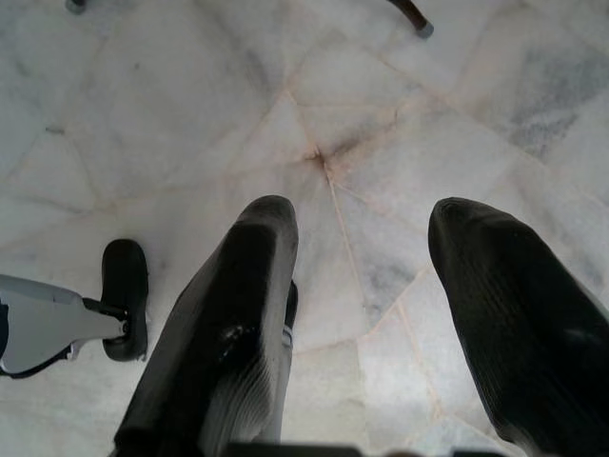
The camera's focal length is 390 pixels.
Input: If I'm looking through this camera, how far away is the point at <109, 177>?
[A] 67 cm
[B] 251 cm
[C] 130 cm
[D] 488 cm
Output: A
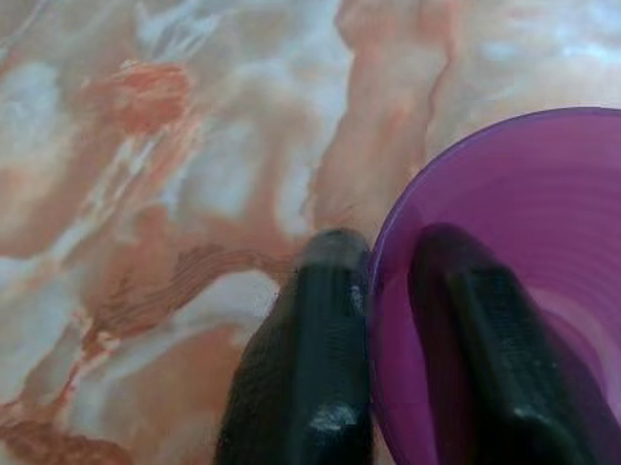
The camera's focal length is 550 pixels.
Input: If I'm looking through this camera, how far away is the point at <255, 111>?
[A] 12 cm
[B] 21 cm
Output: B
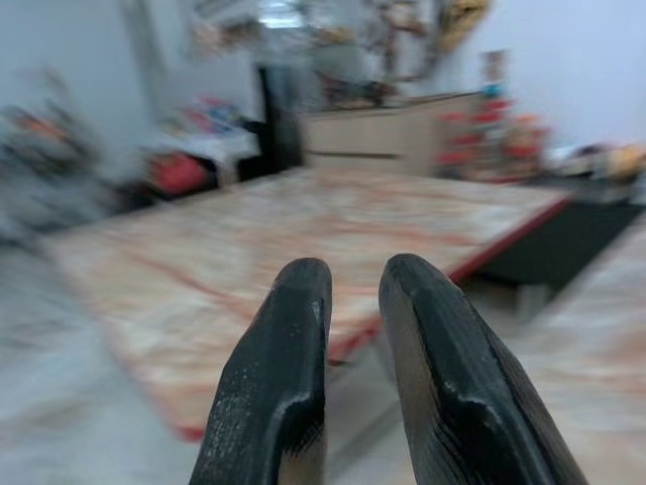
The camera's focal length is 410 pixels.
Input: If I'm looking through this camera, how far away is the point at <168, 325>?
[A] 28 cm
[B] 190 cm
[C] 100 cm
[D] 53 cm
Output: D
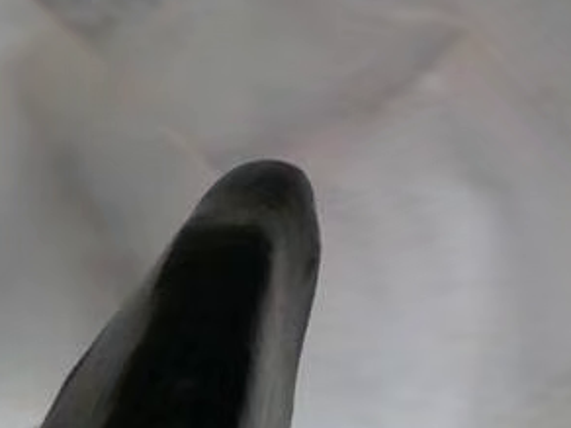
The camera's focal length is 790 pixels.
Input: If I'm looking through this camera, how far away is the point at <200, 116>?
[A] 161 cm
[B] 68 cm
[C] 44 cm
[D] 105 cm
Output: B
